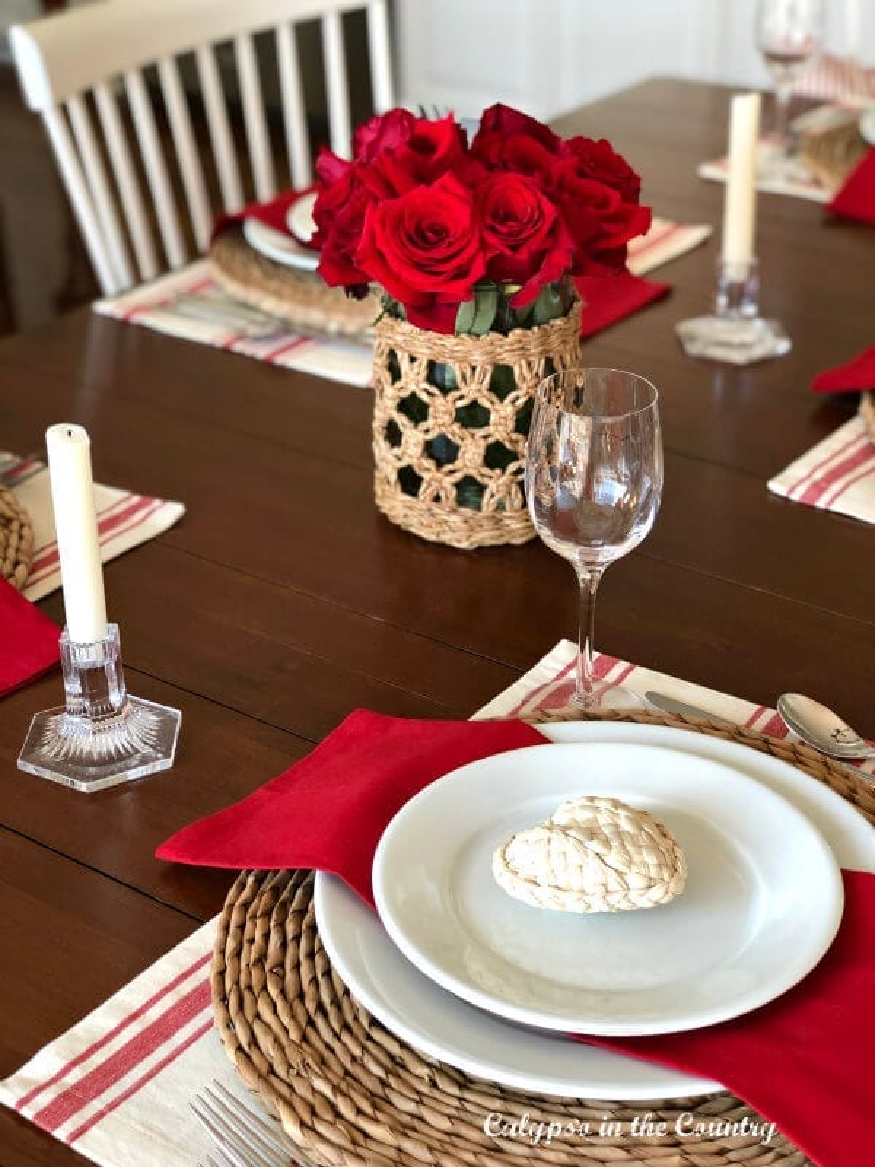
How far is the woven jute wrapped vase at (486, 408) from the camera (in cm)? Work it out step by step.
Edge pixels: (475, 336), (475, 549)
Real size ≈ 14.6 cm
Size in the image = 549 - 336 = 213 px
Focal length ≈ 1560 px
Depth = focal length × real size / size in the image = 1560 × 14.6 / 213 = 106.9 cm
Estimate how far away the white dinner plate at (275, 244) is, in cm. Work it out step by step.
Edge pixels: (242, 229), (318, 265)
Real size ≈ 8.1 cm
Size in the image = √((318 - 242)² + (265 - 229)²) = 84 px
Depth = focal length × real size / size in the image = 1560 × 8.1 / 84 = 150.4 cm
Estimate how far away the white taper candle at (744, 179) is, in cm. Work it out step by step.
Edge pixels: (745, 93), (737, 265)
Real size ≈ 15.4 cm
Size in the image = √((745 - 737)² + (265 - 93)²) = 172 px
Depth = focal length × real size / size in the image = 1560 × 15.4 / 172 = 139.7 cm
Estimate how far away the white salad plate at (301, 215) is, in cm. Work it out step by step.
Edge pixels: (304, 193), (305, 245)
Real size ≈ 5.0 cm
Size in the image = √((305 - 304)² + (245 - 193)²) = 52 px
Depth = focal length × real size / size in the image = 1560 × 5.0 / 52 = 150.0 cm
